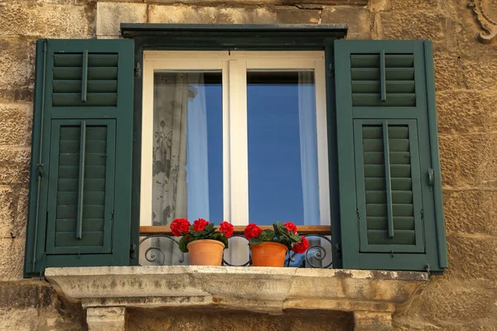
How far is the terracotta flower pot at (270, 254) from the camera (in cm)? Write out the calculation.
Edges: (250, 250), (287, 250)
Physical size ≈ 19.3 cm
Apparent size = 287 - 250 = 37 px
Focal length ≈ 1570 px
Depth = focal length · physical size / apparent size = 1570 · 19.3 / 37 = 818.9 cm
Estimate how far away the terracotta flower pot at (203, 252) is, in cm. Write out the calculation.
Edges: (187, 247), (224, 247)
Physical size ≈ 19.4 cm
Apparent size = 224 - 187 = 37 px
Depth = focal length · physical size / apparent size = 1570 · 19.4 / 37 = 823.2 cm
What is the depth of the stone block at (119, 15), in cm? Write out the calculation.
Edges: (95, 19), (147, 19)
Physical size ≈ 29.9 cm
Apparent size = 147 - 95 = 52 px
Depth = focal length · physical size / apparent size = 1570 · 29.9 / 52 = 902.8 cm
